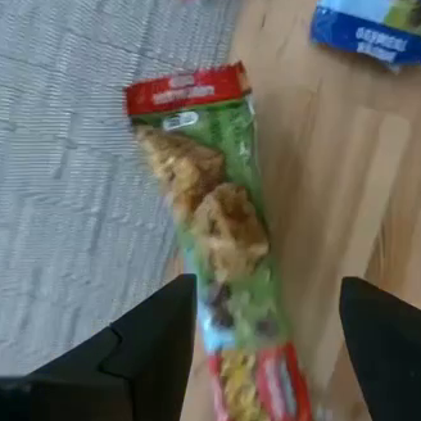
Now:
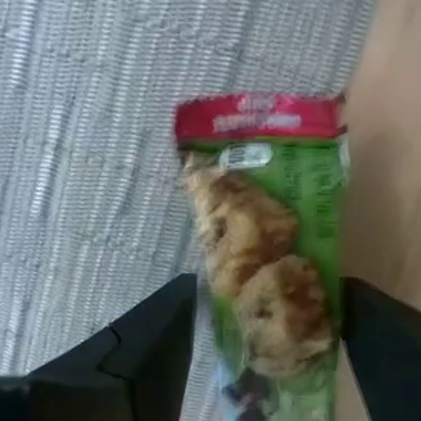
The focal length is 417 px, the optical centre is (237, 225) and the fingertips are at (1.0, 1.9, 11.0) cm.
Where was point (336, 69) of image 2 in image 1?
[215, 61]
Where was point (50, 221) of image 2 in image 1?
[1, 186]
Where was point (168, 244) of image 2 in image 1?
[95, 199]
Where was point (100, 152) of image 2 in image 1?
[40, 129]
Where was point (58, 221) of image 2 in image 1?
[7, 185]
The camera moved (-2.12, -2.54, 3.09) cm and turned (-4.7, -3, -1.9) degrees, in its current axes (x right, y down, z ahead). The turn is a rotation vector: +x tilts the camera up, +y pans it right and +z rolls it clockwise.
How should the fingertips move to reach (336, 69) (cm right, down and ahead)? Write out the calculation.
In image 1: (215, 61)
Lens distortion: small
Without the rotation = (215, 61) rotated by (4.7, 3, 1.9) degrees = (243, 20)
Shift in x = 243 - 336 = -93 px
Pixels from centre = 243 - 237 = 6 px
Depth = (focal length * move right - pixels from centre * move ahead) / shift = (417 * (-2.12) - 6 * 3.09) / (-93) = (-884.04 - 18.54) / (-93) = -902.58 / (-93) = 9.7 cm
Right of the camera = (x - centre x) * depth / focal length = (336 - 237) * 9.7 / 417 = 2.3 cm
Down from the camera = (y - centre y) * depth / focal length = (69 - 225) * 9.7 / 417 = -3.6 cm
Offset = (right, down, depth) - fingertips = (2.3, -3.6, 9.7) - (1.0, 1.9, 11.0) = (1.3, -5.5, -1.3) cm
Would the fingertips close on that exact spot? no
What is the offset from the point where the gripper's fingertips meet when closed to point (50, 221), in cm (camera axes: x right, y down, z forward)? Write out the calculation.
In image 1: (1, 186)
Lens distortion: small
Without the rotation = (1, 186) rotated by (4.7, 3, 1.9) degrees = (28, 145)
Shift in y = 145 - 221 = -76 px
Pixels from centre = 145 - 225 = -80 px
Depth = (focal length * move down - pixels from centre * move ahead) / shift = (417 * (-2.54) - (-80) * 3.09) / (-76) = (-1059.18 - (-247.2)) / (-76) = -811.98 / (-76) = 10.7 cm
Right of the camera = (x - centre x) * depth / focal length = (50 - 237) * 10.7 / 417 = -4.8 cm
Down from the camera = (y - centre y) * depth / focal length = (221 - 225) * 10.7 / 417 = -0.1 cm
Offset = (right, down, depth) - fingertips = (-4.8, -0.1, 10.7) - (1.0, 1.9, 11.0) = (-5.8, -2.0, -0.3) cm
Would the fingertips close on that exact spot? no
